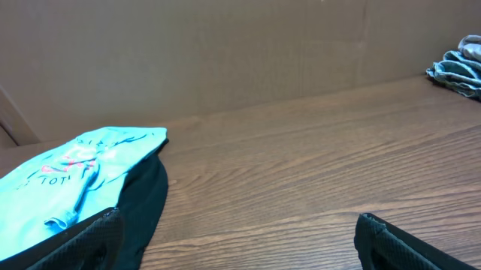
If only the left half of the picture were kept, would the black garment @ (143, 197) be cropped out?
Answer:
No.
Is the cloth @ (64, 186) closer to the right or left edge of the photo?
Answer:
Left.
